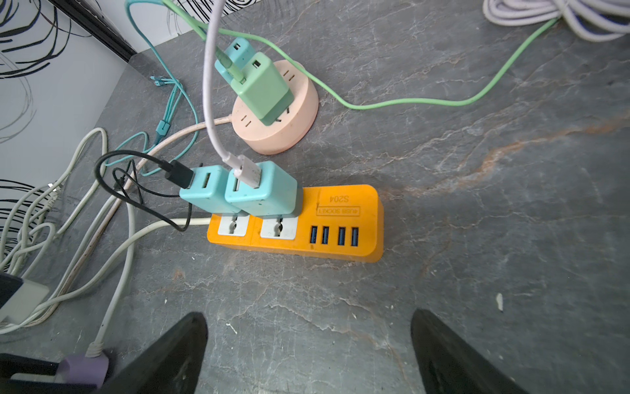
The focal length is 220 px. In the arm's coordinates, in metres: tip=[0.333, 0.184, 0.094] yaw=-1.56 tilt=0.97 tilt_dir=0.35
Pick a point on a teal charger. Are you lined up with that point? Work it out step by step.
Teal charger: at (272, 200)
Spot straight below the gripper: (355, 313)
Error right in the picture ≈ -0.031 m
Error up in the picture ≈ 0.064 m
Picture right, in the arm's axes = (cos(yaw), sin(yaw)) = (cos(-1.56), sin(-1.56)) = (0.011, -1.000)
Picture up, in the arm's axes = (-sin(yaw), cos(yaw)) = (1.000, 0.011)
Move = error right × picture right + error up × picture up = -0.031 × (0.011, -1.000) + 0.064 × (1.000, 0.011) = (0.064, 0.032) m
Goal = tip + move = (0.333, 0.184) + (0.064, 0.032) = (0.397, 0.216) m
Distance to move = √(0.064² + 0.032²) = 0.072 m
Lined up (within 0.02 m)? 0.072 ≥ 0.02, so no
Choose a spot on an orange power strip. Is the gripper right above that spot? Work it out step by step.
Orange power strip: at (335, 229)
Spot straight below the gripper: (355, 313)
Error right in the picture ≈ -0.001 m
Error up in the picture ≈ 0.053 m
Picture right, in the arm's axes = (cos(yaw), sin(yaw)) = (cos(-1.56), sin(-1.56)) = (0.011, -1.000)
Picture up, in the arm's axes = (-sin(yaw), cos(yaw)) = (1.000, 0.011)
Move = error right × picture right + error up × picture up = -0.001 × (0.011, -1.000) + 0.053 × (1.000, 0.011) = (0.053, 0.002) m
Goal = tip + move = (0.333, 0.184) + (0.053, 0.002) = (0.386, 0.186) m
Distance to move = √(0.053² + 0.002²) = 0.053 m
Lined up (within 0.02 m)? 0.053 ≥ 0.02, so no
